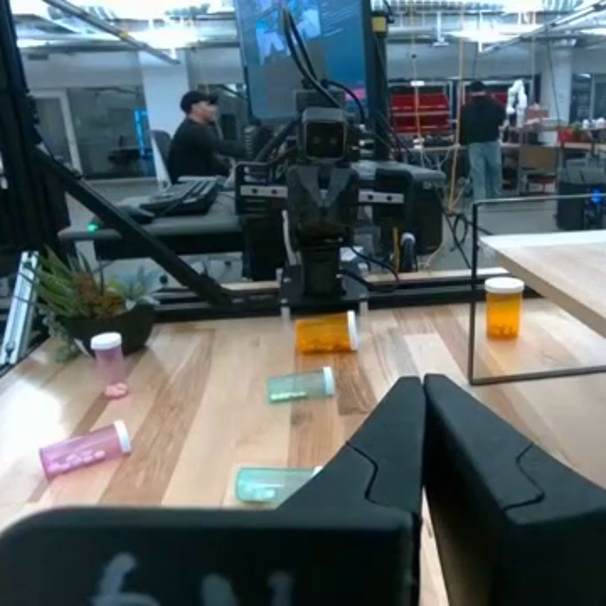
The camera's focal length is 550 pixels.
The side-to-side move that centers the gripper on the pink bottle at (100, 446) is 0.23 m left.
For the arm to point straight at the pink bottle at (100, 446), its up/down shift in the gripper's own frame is 0.20 m down.
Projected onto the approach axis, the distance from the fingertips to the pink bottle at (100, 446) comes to 0.27 m.
